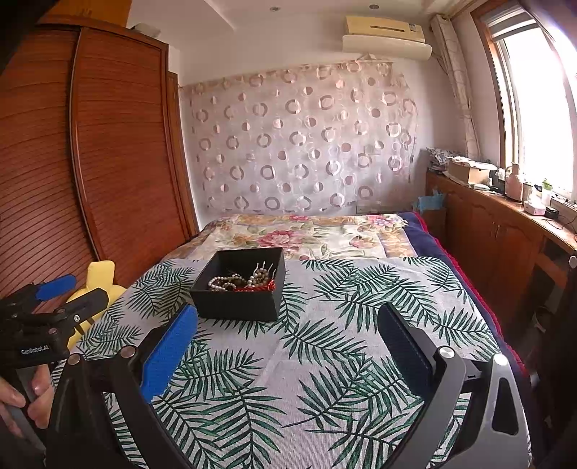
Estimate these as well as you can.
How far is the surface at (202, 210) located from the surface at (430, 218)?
2.3 m
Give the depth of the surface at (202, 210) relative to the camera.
2.4 m
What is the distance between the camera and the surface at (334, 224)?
1.4 m
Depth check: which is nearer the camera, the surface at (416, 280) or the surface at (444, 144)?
the surface at (416, 280)
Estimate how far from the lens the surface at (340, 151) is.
1.9 m
